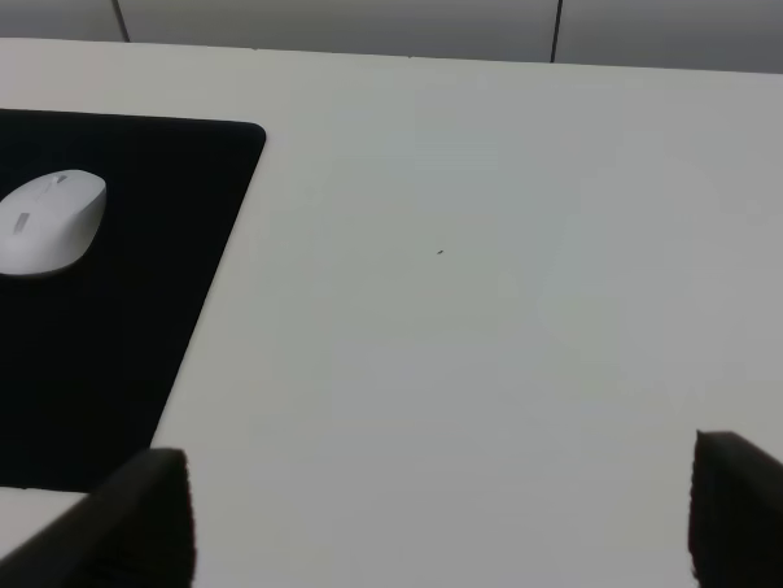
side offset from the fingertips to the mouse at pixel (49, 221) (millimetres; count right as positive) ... -219
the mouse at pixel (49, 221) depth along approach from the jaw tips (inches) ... 14.9
